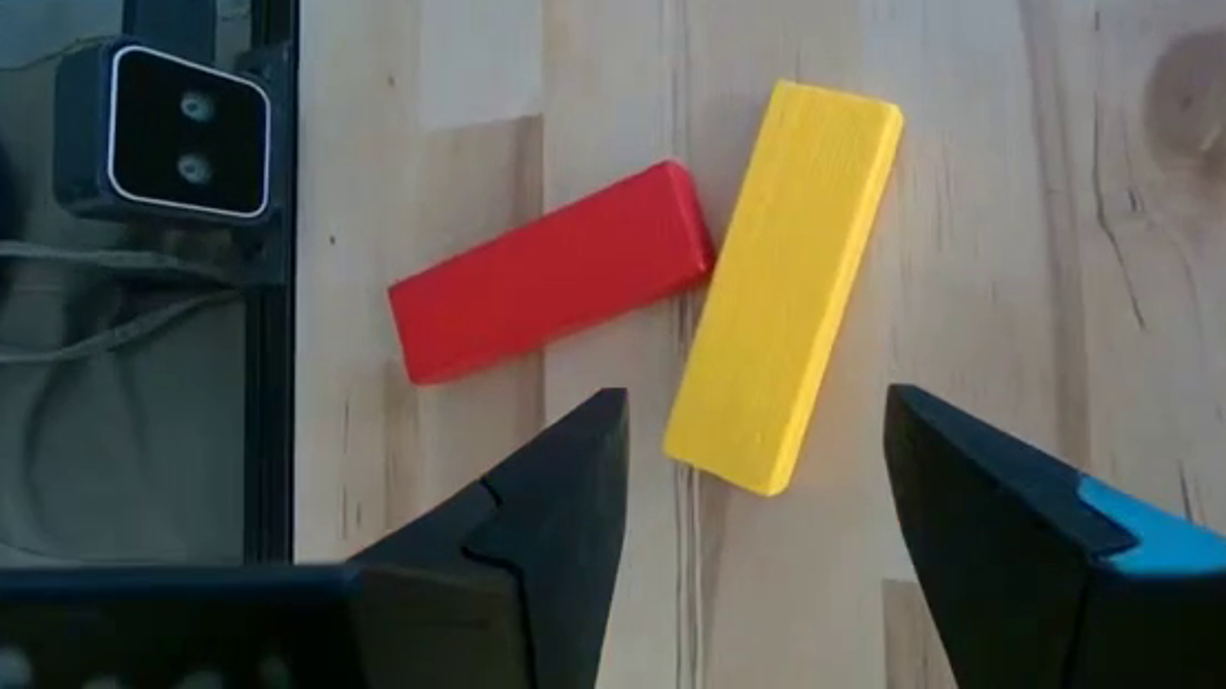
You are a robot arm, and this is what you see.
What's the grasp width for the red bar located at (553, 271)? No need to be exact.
around 31 millimeters
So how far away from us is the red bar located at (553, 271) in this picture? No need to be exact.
around 183 millimeters
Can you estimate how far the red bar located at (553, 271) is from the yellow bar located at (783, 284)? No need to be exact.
around 60 millimeters
